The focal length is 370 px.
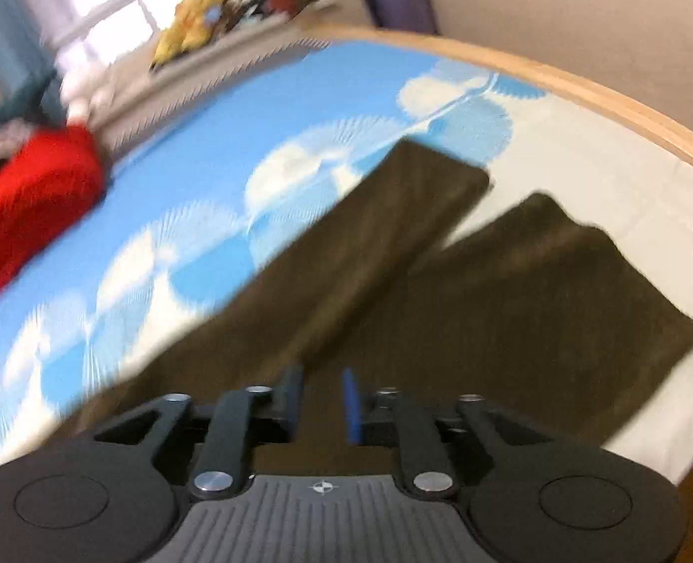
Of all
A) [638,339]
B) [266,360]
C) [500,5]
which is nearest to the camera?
[638,339]

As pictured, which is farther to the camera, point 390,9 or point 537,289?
point 390,9

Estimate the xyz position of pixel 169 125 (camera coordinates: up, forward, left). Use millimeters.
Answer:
(475, 962, 529)

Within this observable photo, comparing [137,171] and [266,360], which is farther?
[137,171]

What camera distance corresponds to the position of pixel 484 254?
336 mm

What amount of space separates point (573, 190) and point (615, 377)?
0.230 m

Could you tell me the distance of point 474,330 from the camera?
11.86 inches

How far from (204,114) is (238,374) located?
2.873 ft

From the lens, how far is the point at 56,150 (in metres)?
0.713

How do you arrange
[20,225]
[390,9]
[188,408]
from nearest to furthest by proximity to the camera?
[188,408] < [20,225] < [390,9]

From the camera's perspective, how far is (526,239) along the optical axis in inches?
13.08

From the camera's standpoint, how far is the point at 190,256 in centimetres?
49.7

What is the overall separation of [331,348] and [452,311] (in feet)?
0.372

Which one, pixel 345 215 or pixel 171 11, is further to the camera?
pixel 171 11

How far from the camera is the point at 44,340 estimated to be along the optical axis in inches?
19.56

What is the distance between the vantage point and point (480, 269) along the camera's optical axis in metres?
0.330

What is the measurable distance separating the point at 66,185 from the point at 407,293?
85.8 centimetres

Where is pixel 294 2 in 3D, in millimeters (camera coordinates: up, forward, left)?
(1021, 1067, 175)

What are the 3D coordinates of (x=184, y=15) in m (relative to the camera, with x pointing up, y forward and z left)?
(1.071, 1.097, 0.629)

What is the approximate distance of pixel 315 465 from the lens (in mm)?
267

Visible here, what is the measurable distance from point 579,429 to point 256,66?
1.316 metres

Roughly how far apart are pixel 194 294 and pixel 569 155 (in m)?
0.515

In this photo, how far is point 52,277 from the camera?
0.636 metres
